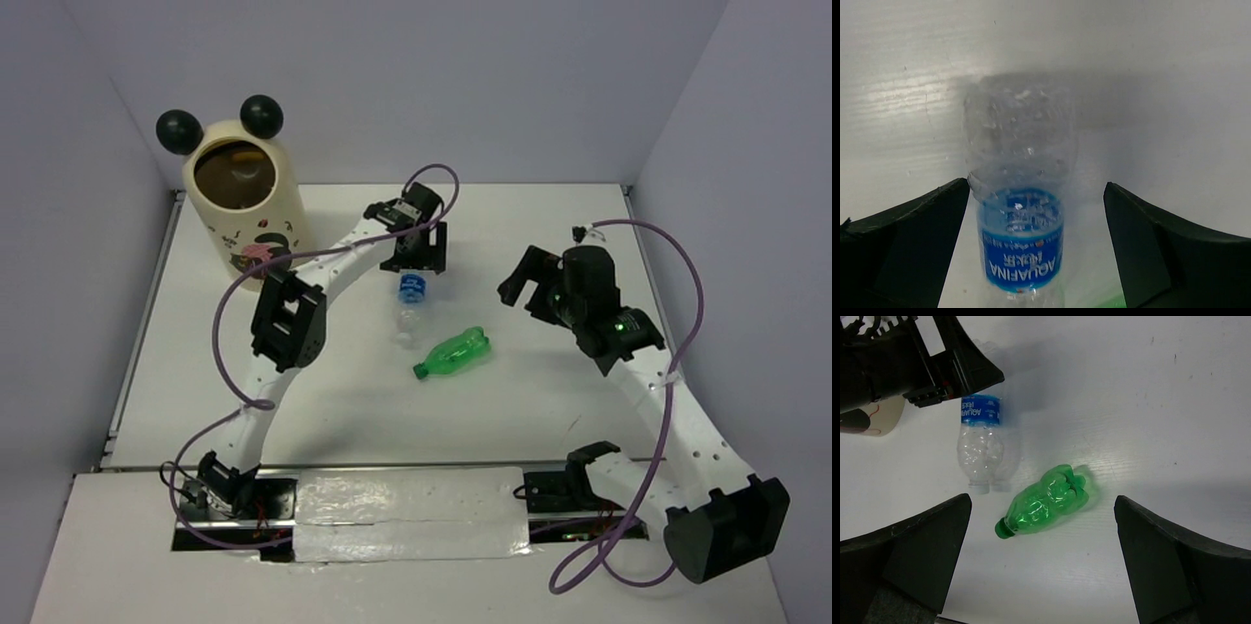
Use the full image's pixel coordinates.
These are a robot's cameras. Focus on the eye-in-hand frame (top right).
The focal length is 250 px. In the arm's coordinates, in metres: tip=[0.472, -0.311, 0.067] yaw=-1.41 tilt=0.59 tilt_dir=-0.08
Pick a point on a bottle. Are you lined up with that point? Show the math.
Bottle: at (1023, 237)
Spot straight below the gripper: (1029, 165)
Gap right in the picture ≈ -0.009 m
Gap up in the picture ≈ -0.025 m
Picture right, in the arm's axes = (cos(yaw), sin(yaw)) = (cos(-1.41), sin(-1.41)) = (0.160, -0.987)
Picture up, in the arm's axes = (-sin(yaw), cos(yaw)) = (0.987, 0.160)
Move = gap right × picture right + gap up × picture up = -0.009 × (0.160, -0.987) + (-0.025) × (0.987, 0.160) = (-0.026, 0.005) m
Target = tip + move = (0.472, -0.311) + (-0.026, 0.005) = (0.446, -0.306) m
Distance to move = √((-0.026)² + 0.005²) = 0.026 m
Lined up (within 0.02 m)? 0.026 ≥ 0.02, so no
